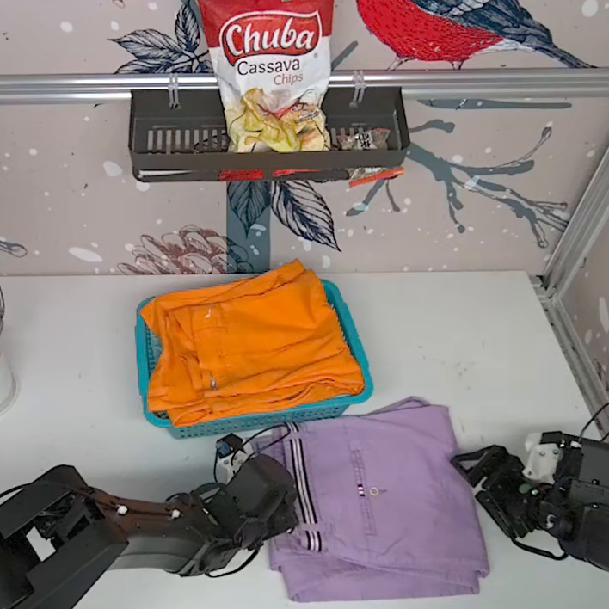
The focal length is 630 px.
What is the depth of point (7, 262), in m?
1.239
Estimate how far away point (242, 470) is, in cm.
73.0
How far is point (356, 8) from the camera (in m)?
0.904
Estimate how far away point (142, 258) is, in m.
1.241
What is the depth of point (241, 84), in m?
0.844
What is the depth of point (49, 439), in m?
1.017
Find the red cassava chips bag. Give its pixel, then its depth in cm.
(268, 39), 81.5 cm
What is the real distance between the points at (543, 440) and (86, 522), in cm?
66.3
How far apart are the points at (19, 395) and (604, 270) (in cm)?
109.5
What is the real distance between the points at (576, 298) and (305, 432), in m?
0.659
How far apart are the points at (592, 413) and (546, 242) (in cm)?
36.5
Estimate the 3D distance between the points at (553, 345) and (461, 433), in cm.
29.4
